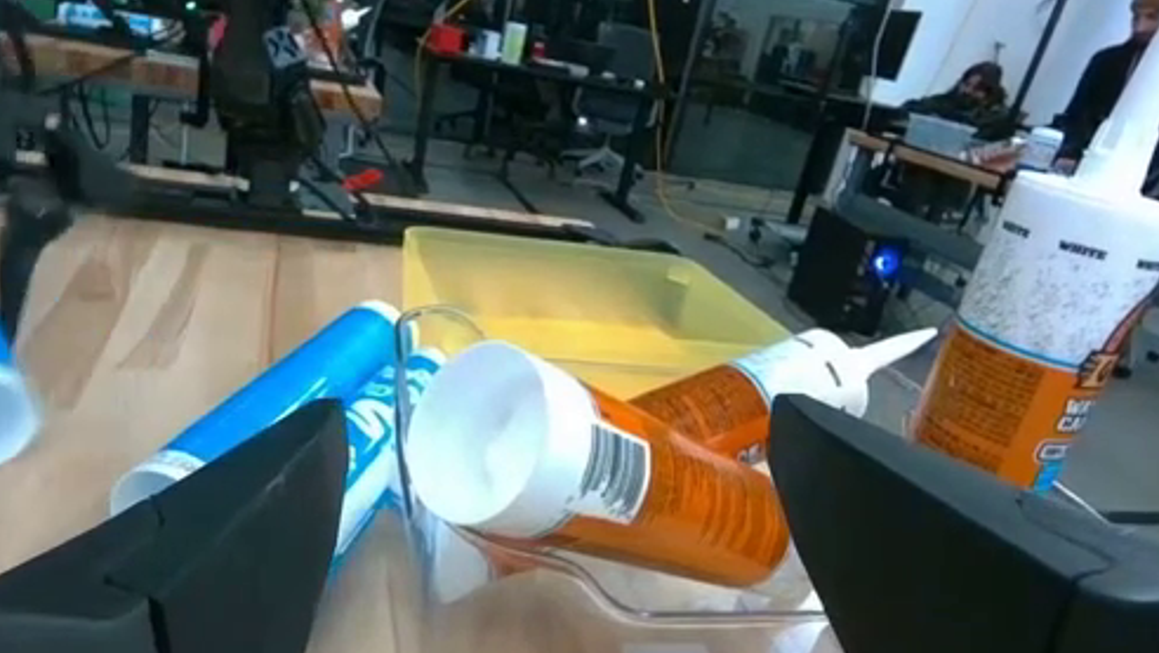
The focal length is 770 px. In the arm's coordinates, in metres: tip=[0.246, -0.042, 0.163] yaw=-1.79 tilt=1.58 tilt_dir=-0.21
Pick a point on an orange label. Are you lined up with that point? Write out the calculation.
Orange label: at (1007, 404)
Where the gripper would land, going straight down: below the picture
Offset right in the picture: about 0.166 m
Offset up in the picture: about 0.130 m
Picture right, in the arm's axes = (cos(yaw), sin(yaw)) = (cos(-1.79), sin(-1.79)) = (-0.217, -0.976)
Picture up, in the arm's axes = (-sin(yaw), cos(yaw)) = (0.976, -0.217)
Move = offset right * picture right + offset up * picture up = 0.166 * (-0.217, -0.976) + 0.130 * (0.976, -0.217) = (0.091, -0.190) m
Goal = tip + move = (0.246, -0.042) + (0.091, -0.190) = (0.337, -0.232) m
Distance to move = sqrt(0.091^2 + (-0.190)^2) = 0.211 m
Lined up (within 0.02 m)? 0.211 >= 0.02, so no
